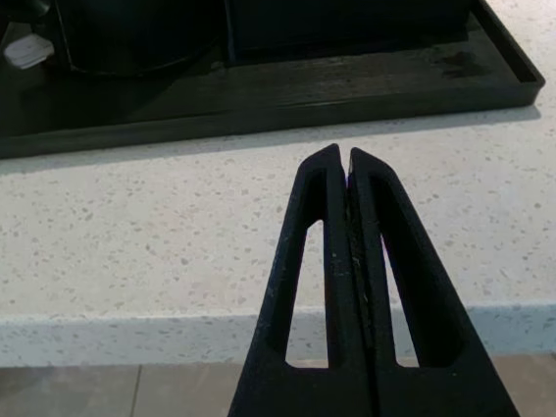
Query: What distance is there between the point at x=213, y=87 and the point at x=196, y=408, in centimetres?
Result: 91.1
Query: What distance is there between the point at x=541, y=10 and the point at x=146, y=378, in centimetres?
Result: 102.3
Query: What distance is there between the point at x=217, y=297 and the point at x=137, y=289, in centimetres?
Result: 3.9
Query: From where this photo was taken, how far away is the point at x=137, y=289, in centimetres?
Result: 30.4
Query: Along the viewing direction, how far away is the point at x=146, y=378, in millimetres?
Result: 1238
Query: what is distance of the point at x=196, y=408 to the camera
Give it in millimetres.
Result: 1191
